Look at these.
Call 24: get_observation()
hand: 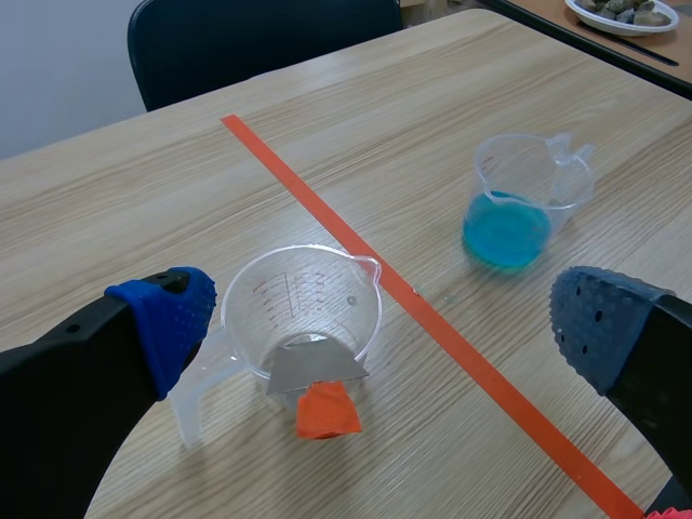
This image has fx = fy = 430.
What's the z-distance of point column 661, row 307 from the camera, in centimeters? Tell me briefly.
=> 7.8 centimetres from the camera.
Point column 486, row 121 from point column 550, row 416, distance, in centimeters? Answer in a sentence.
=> It's about 36.6 centimetres.
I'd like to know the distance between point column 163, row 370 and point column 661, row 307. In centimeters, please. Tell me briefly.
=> ~10.3 centimetres
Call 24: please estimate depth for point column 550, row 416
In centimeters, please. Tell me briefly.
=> Around 30.2 centimetres.
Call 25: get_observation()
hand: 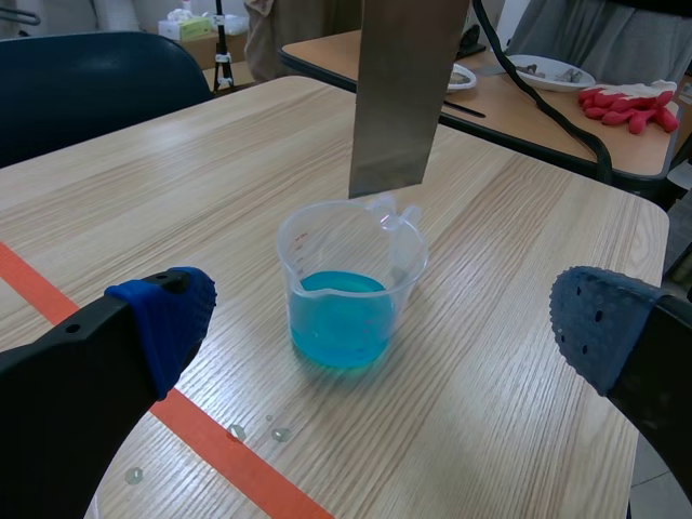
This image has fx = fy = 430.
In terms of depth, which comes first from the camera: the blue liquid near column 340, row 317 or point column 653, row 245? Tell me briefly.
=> The blue liquid near column 340, row 317, I think.
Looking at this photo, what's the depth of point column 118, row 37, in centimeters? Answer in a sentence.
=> The depth is 53.9 centimetres.
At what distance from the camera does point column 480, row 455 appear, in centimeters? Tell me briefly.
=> 25.9 centimetres from the camera.
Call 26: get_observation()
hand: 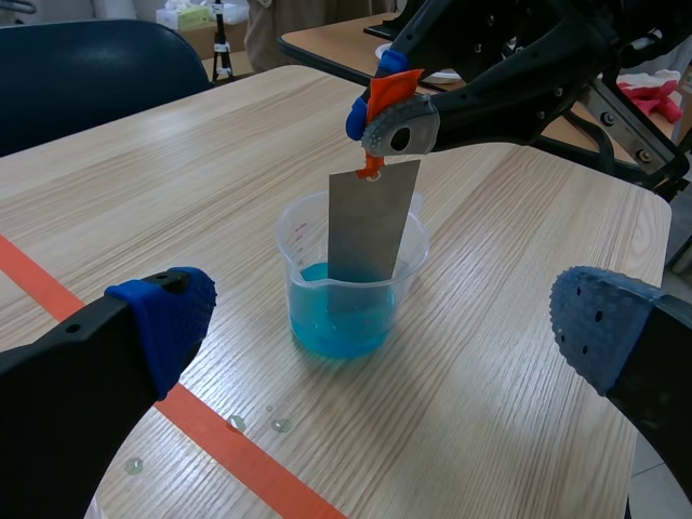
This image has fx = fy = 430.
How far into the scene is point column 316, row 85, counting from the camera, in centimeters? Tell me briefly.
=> Depth: 65.3 centimetres.
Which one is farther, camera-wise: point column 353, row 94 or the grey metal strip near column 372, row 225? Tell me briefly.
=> Farther: point column 353, row 94
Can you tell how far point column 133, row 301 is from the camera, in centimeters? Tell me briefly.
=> About 8.4 centimetres from the camera.
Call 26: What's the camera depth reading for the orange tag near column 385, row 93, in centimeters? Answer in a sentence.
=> Its depth is about 15.3 centimetres.
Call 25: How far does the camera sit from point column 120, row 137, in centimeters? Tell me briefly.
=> 49.7 centimetres from the camera.
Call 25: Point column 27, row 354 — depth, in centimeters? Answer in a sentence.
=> I'd estimate 6.2 centimetres.
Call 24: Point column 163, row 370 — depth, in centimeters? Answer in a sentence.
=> It's roughly 9.5 centimetres from the lens.
